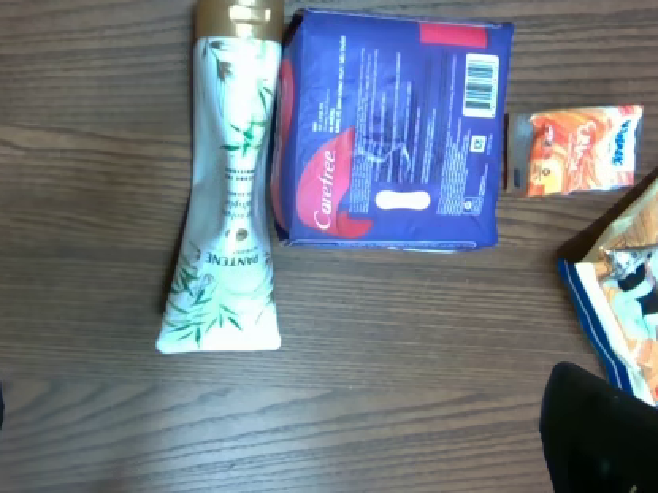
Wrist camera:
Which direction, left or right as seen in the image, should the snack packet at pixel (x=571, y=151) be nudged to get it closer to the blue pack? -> left
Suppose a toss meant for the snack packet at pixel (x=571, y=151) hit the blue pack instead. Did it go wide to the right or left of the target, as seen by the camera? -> left
